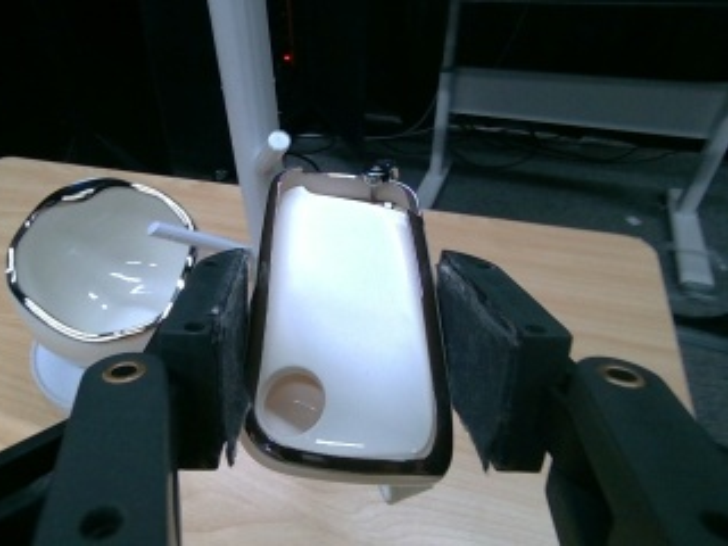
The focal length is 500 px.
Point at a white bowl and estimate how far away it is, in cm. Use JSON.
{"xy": [101, 255], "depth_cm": 38.4}
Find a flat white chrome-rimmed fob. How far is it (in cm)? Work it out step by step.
Location: (337, 274)
Opposite edges: (251, 318), (437, 326)
Size in the image = √((437 - 251)² + (326 - 318)²) = 186 px
Real size ≈ 3.3 cm
Depth = focal length · real size / size in the image = 500 · 3.3 / 186 = 8.9 cm
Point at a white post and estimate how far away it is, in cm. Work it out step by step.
Location: (246, 103)
Opposite edges: (228, 122), (275, 114)
Size in the image = √((275 - 228)² + (122 - 114)²) = 48 px
Real size ≈ 1.8 cm
Depth = focal length · real size / size in the image = 500 · 1.8 / 48 = 18.8 cm
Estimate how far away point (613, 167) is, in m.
1.761
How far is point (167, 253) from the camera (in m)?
0.384
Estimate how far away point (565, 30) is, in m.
1.607
